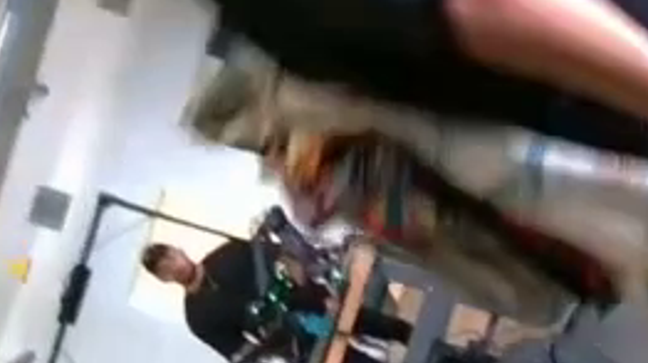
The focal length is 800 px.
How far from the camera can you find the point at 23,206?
12.151ft

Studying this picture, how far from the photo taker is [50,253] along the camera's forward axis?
12.154 feet

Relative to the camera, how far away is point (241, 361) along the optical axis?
312.7 cm

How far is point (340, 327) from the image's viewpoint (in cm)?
274.9

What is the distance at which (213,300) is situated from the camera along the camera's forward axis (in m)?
3.14

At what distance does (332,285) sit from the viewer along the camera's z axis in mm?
2953

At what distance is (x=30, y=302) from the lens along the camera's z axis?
3721 millimetres

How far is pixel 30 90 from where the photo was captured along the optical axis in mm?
3715

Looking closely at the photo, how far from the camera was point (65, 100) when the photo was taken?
3.71 meters
